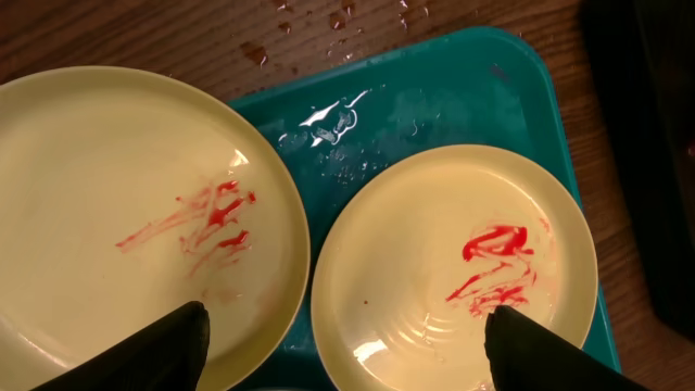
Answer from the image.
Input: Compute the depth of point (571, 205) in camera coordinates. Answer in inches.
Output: approximately 8.8 in
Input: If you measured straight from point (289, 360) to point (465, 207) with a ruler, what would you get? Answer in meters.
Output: approximately 0.149 m
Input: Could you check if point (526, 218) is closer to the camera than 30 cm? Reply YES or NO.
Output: YES
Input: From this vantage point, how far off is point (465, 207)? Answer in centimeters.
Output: approximately 22.7 cm
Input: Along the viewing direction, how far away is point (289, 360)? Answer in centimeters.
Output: approximately 22.4 cm
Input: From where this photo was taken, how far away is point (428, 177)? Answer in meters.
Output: approximately 0.220 m
